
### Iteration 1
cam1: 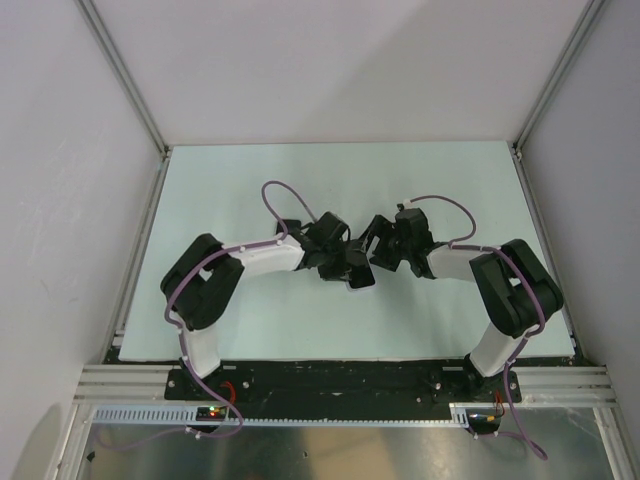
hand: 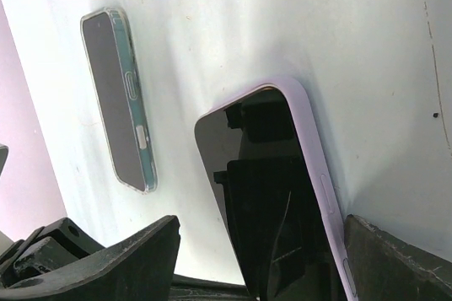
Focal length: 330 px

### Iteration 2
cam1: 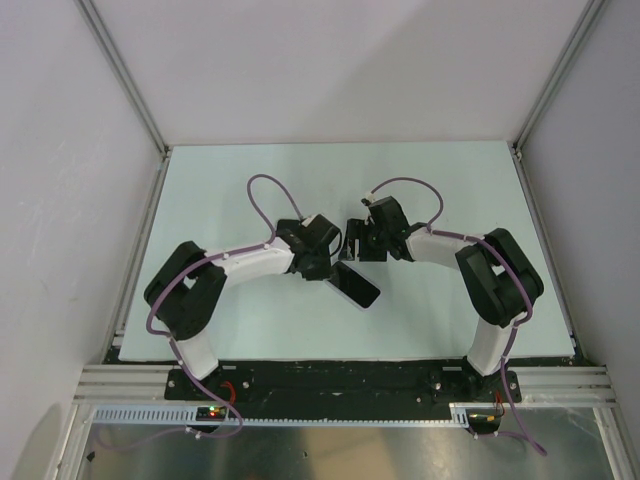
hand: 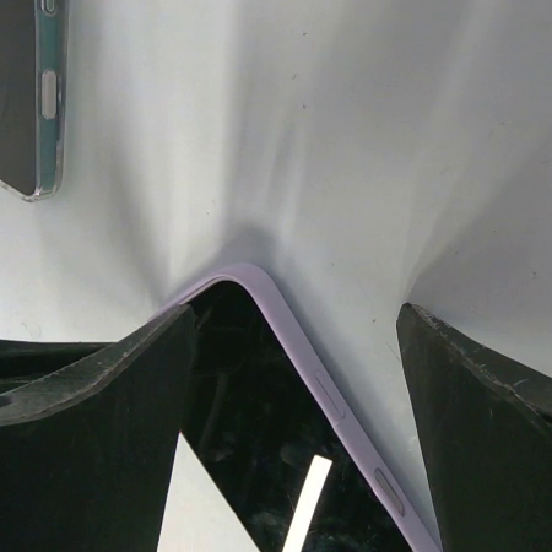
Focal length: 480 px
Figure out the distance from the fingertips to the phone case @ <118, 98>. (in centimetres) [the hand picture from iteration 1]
19.2 cm
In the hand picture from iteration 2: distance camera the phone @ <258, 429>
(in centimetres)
18.4 cm
